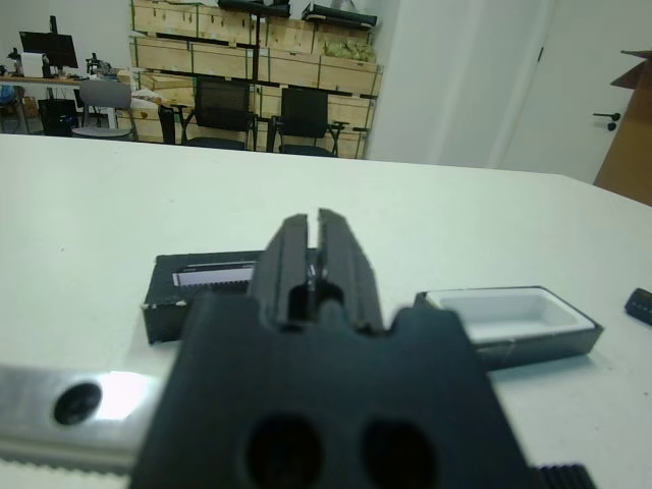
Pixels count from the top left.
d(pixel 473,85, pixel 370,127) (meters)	0.9
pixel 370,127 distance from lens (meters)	2.8
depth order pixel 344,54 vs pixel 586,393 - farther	pixel 344,54
